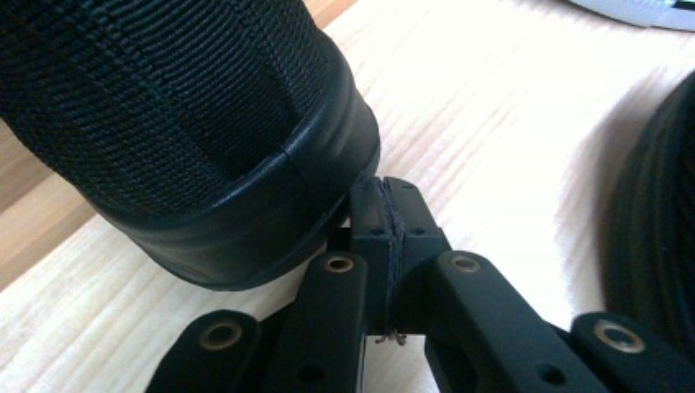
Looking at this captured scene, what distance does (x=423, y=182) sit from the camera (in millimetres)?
134

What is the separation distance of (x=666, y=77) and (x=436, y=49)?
9.1 centimetres

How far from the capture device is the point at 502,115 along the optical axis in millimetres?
142

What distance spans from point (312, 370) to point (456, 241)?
0.087 metres

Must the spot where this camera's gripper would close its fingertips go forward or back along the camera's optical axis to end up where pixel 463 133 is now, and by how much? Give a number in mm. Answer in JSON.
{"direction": "forward", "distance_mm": 27}

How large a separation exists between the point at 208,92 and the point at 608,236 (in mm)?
131

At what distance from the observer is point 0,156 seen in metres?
0.152

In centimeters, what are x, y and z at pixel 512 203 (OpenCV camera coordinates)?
(5.9, 0.2, 12.8)

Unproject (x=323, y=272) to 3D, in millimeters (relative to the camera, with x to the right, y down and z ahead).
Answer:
(-5, 15, 70)

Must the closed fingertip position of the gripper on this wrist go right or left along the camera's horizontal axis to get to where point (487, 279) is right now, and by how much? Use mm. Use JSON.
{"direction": "right", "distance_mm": 17}

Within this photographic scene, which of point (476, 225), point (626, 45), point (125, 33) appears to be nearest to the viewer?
point (125, 33)

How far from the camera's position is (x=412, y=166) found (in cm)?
13.7

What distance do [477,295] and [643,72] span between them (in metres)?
0.143

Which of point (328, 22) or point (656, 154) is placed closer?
point (656, 154)

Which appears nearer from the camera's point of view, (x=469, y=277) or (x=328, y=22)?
(x=469, y=277)

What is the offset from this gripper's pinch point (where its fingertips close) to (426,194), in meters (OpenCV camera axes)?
(0.020, -0.009, 0.019)

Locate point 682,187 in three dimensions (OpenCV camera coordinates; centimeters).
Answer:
(9.1, -0.3, 9.6)

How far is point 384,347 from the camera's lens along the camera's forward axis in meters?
0.113

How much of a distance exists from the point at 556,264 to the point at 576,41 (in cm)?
10.0

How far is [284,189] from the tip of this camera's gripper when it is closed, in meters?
0.033

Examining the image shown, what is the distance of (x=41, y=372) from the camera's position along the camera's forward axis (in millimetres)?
121

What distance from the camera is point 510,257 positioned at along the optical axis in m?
0.121

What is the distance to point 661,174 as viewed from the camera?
101mm

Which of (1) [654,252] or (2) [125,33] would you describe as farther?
(1) [654,252]

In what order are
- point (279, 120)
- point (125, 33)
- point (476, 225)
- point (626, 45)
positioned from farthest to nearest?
1. point (626, 45)
2. point (476, 225)
3. point (279, 120)
4. point (125, 33)

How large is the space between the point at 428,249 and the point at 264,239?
41 mm

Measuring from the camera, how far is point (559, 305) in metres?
0.114
